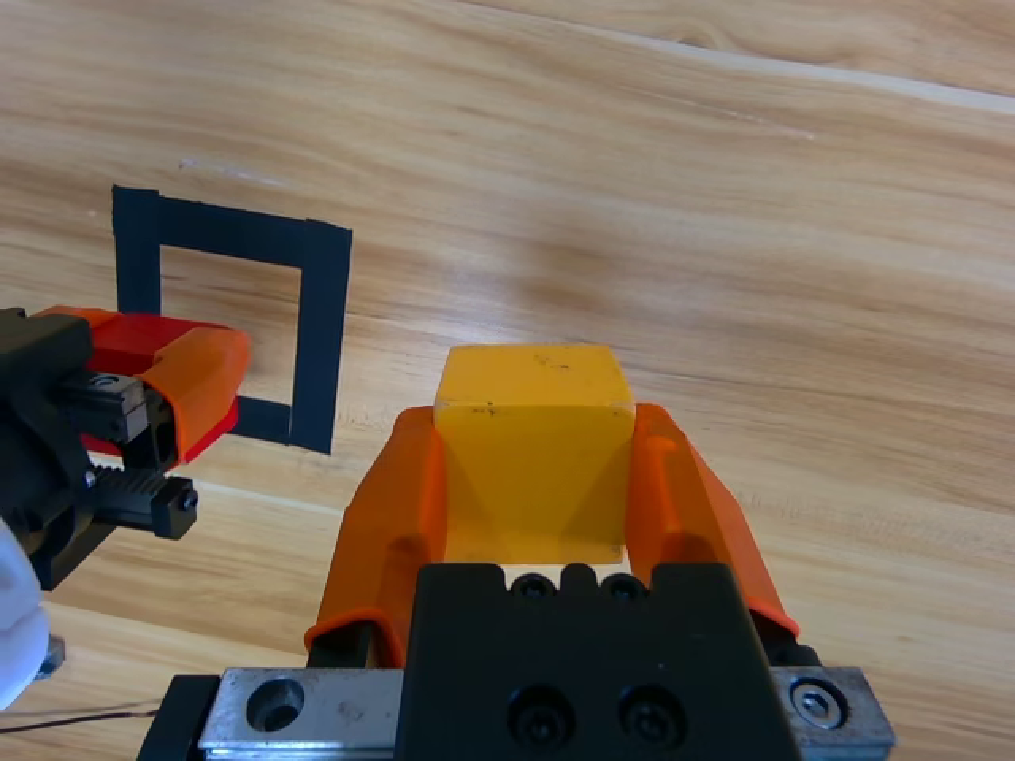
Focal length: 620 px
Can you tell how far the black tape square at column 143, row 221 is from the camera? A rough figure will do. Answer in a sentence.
From where the picture was taken, the black tape square at column 143, row 221 is about 26 cm away.
